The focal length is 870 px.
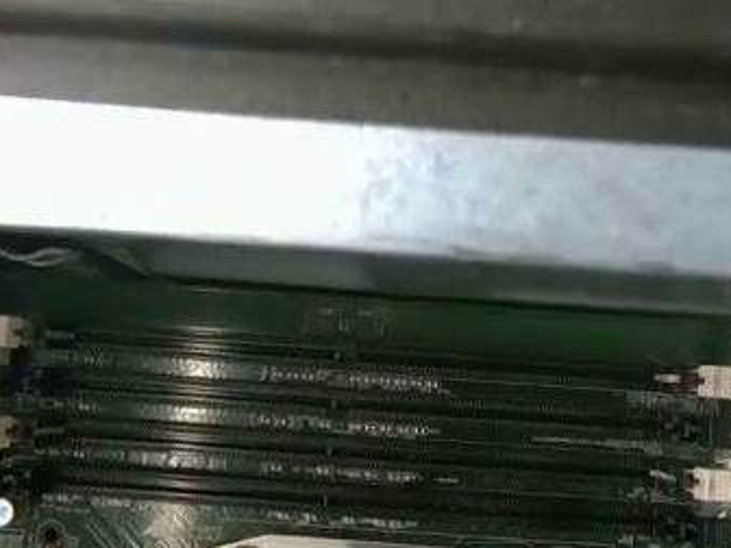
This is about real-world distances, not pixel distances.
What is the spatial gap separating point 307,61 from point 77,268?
164 millimetres

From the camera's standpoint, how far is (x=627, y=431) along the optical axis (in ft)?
0.601

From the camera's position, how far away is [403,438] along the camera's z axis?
18.8cm

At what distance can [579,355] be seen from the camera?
187 millimetres

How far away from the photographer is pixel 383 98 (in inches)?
1.73

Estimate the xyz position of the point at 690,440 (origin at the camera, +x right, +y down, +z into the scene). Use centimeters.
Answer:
(6.8, 3.5, 17.4)

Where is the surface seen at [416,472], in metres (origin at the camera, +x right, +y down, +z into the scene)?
(0.011, 0.043, 0.187)

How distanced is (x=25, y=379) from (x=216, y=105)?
15.5 centimetres

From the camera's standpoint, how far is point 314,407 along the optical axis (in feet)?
0.622

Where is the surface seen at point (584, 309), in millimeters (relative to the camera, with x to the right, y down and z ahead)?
(48, 8, 187)

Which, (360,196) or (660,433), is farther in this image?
(660,433)

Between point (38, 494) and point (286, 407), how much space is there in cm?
5.7

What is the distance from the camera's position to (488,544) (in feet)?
0.601

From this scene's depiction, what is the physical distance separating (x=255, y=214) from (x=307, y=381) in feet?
0.490

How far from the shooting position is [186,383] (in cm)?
19.2

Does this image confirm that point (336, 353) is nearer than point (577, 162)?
No

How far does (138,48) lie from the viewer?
45 millimetres

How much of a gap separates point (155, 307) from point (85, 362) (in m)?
0.019

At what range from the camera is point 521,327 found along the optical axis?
188 millimetres
